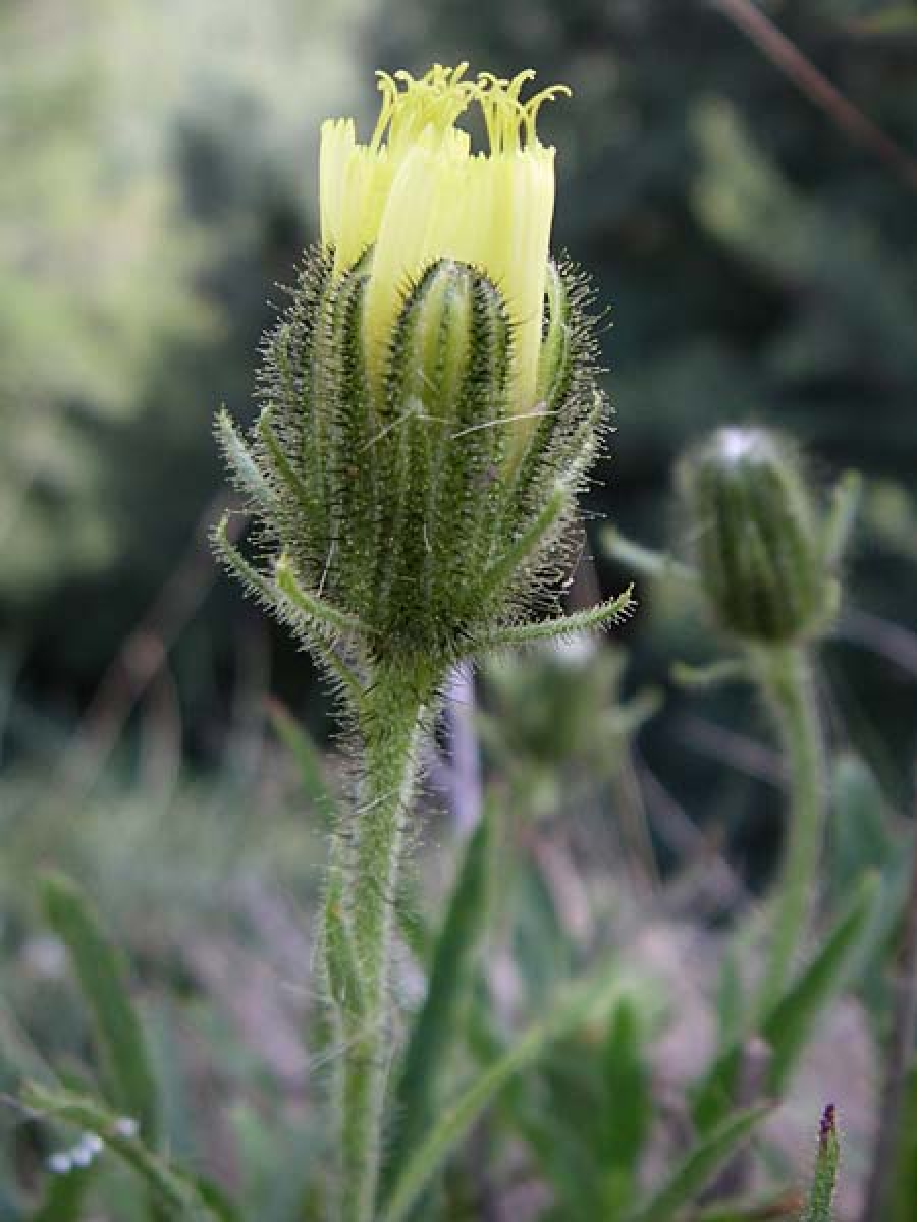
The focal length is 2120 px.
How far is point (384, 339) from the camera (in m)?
0.095
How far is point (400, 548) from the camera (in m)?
0.097
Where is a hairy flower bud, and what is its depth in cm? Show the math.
Location: (422, 383)
Endpoints: (386, 652), (463, 66)
Size in pixels = √((463 - 386)² + (652 - 66)²) = 591 px
Actual size ≈ 2.7 cm
Depth = focal length × actual size / size in pixels = 2120 × 2.7 / 591 = 9.7 cm
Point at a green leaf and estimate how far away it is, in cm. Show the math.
Location: (441, 998)
Endpoints: (392, 1182), (490, 815)
Size in pixels = √((490 - 392)² + (1182 - 815)²) = 380 px
Actual size ≈ 2.1 cm
Depth = focal length × actual size / size in pixels = 2120 × 2.1 / 380 = 11.7 cm
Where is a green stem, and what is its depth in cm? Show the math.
Location: (803, 805)
Endpoints: (771, 1005), (795, 646)
Size in pixels = √((795 - 771)² + (1005 - 646)²) = 360 px
Actual size ≈ 2.2 cm
Depth = focal length × actual size / size in pixels = 2120 × 2.2 / 360 = 13.0 cm
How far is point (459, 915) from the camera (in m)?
0.119
